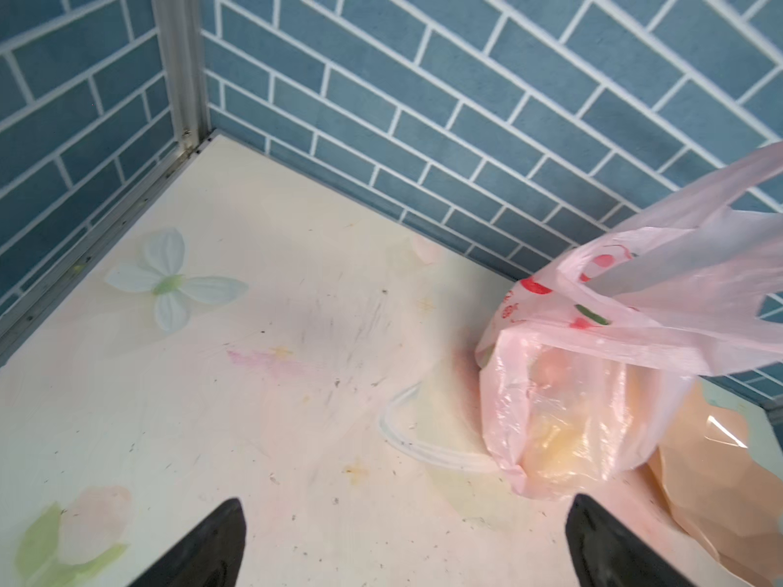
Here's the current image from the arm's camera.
In this image, is the fake fruits located at (x=563, y=441) less than 640 mm from the tips of the fingers?
=> yep
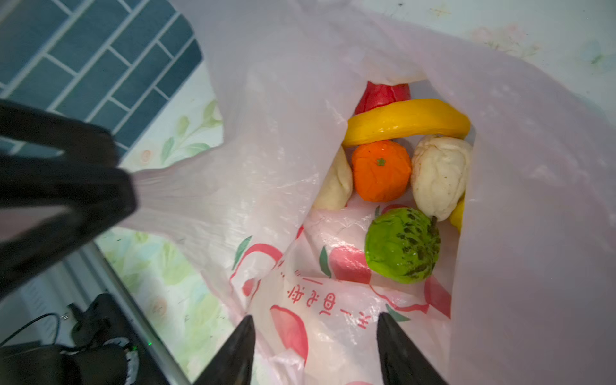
In this image, is the banana located at (x=406, y=119) less than 400 mm from the tips of the fingers?
=> yep
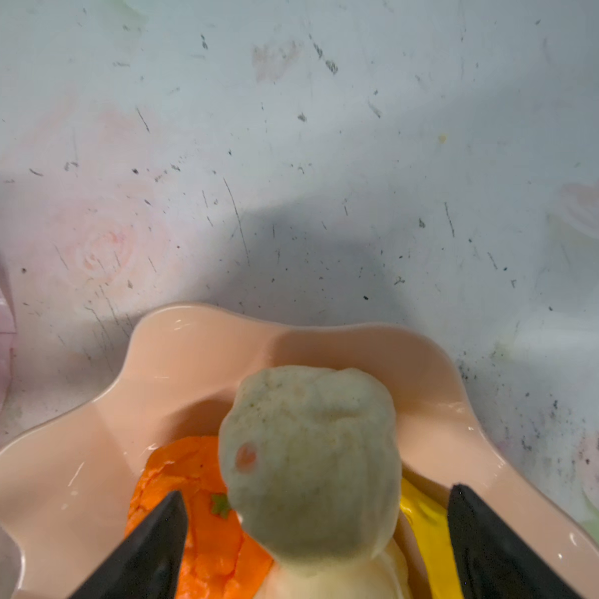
In this image, is the bowl located at (x=189, y=320) less than 52 mm from the tips of the fingers?
=> nope
